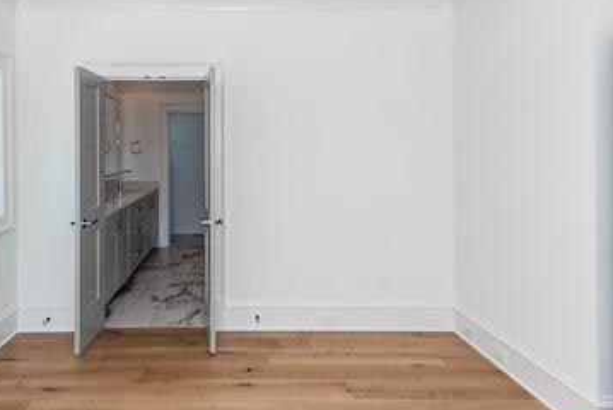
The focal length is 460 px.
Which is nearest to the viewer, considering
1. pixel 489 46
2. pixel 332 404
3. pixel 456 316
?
pixel 332 404

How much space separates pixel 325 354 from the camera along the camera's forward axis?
11.2 ft

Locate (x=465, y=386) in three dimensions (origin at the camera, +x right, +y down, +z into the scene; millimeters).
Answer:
(927, 1088, 3106)

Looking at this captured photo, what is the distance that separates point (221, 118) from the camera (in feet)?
10.5

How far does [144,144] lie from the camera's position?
665 centimetres

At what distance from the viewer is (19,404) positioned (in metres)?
2.50

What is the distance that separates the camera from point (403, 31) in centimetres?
371

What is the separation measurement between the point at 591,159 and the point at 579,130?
0.55ft

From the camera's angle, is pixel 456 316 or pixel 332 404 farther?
pixel 456 316

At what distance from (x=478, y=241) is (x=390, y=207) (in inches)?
26.3

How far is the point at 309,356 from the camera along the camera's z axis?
3379mm

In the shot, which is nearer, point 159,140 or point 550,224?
point 550,224

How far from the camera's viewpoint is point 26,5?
318cm

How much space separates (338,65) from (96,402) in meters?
2.91

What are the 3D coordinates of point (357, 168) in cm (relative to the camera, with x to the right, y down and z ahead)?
(38, -31, 377)

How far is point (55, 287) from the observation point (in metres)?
3.46

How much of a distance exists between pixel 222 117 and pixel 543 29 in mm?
2079

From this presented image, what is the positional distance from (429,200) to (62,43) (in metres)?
3.21

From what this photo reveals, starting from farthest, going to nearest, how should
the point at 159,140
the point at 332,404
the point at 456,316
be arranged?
1. the point at 159,140
2. the point at 456,316
3. the point at 332,404

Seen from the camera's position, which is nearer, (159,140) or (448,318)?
(448,318)

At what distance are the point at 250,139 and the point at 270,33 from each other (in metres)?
0.87

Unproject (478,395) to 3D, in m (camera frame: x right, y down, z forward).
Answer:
(0.97, 1.10, 3.02)

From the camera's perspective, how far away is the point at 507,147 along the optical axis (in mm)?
3203
